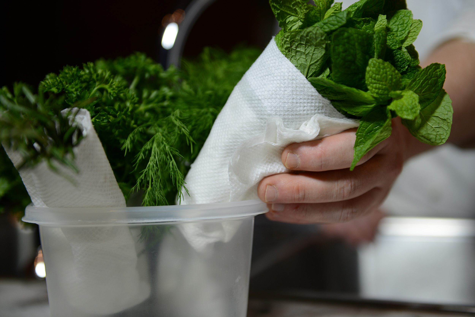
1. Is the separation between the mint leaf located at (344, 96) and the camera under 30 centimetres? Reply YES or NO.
YES.
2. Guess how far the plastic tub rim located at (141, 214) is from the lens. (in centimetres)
19.2
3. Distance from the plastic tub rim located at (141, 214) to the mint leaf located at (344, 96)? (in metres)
0.113
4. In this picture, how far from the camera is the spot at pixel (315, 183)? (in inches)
8.5
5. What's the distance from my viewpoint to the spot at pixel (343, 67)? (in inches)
7.0
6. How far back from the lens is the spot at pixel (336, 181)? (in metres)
0.218
